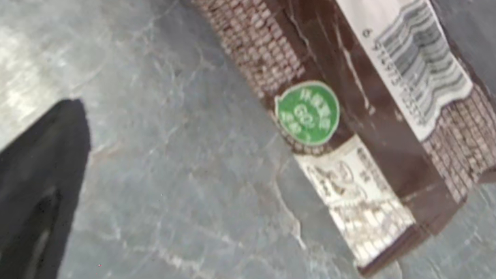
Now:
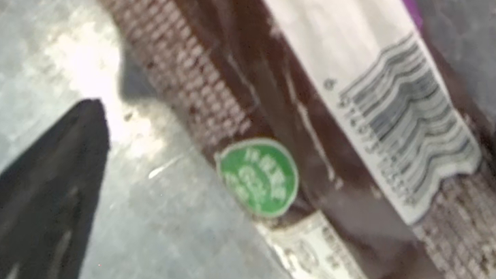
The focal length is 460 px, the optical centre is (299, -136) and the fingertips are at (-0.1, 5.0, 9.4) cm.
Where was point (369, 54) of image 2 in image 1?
[394, 9]
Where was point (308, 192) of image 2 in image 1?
[347, 120]
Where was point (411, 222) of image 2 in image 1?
[422, 138]
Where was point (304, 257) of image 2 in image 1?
[342, 176]
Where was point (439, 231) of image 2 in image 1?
[441, 146]
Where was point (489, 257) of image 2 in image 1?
[474, 167]
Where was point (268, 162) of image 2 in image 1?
[318, 99]
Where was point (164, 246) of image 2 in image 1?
[192, 188]
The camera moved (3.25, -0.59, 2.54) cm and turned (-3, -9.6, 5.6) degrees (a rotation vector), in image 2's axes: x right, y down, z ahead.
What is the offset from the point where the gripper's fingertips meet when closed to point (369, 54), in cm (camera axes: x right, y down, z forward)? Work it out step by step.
Same point in image 1: (394, 9)
Lens distortion: small
Without the rotation = (394, 9) rotated by (3, 9.6, -5.6) degrees = (489, -24)
Parallax in x = 489 - 369 = 120 px
Pixels from centre = 489 - 299 = 190 px
Depth = (focal length × move right - pixels from centre × move ahead) / parallax = (460 × 3.25 - 190 × 2.54) / 120 = (1495 - 482.6) / 120 = 1012.4 / 120 = 8.4 cm
Right of the camera ≈ 1.3 cm
Down from the camera ≈ 3.3 cm
From the fingertips = (right, down, depth) - fingertips = (1.3, 3.3, 8.4) - (-0.1, 5.0, 9.4) = (1.4, -1.7, -1.0) cm
Between the fingers? no
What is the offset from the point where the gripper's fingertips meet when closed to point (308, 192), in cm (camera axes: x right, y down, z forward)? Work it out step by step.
Same point in image 1: (347, 120)
Lens distortion: small
Without the rotation = (347, 120) rotated by (3, 9.6, -5.6) degrees = (449, 88)
Parallax in x = 449 - 308 = 141 px
Pixels from centre = 449 - 299 = 150 px
Depth = (focal length × move right - pixels from centre × move ahead) / parallax = (460 × 3.25 - 150 × 2.54) / 141 = (1495 - 381) / 141 = 1114 / 141 = 7.9 cm
Right of the camera ≈ 0.1 cm
Down from the camera ≈ 5.3 cm
From the fingertips = (right, down, depth) - fingertips = (0.1, 5.3, 7.9) - (-0.1, 5.0, 9.4) = (0.2, 0.3, -1.5) cm
Between the fingers? yes
